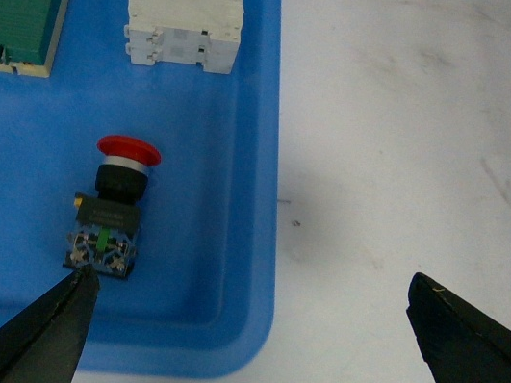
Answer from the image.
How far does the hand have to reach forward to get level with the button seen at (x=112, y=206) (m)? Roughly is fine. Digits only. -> 0.09
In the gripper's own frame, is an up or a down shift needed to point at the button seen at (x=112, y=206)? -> down
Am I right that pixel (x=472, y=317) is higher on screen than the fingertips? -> no
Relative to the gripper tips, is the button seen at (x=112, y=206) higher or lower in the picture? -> higher
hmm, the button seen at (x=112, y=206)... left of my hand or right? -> left
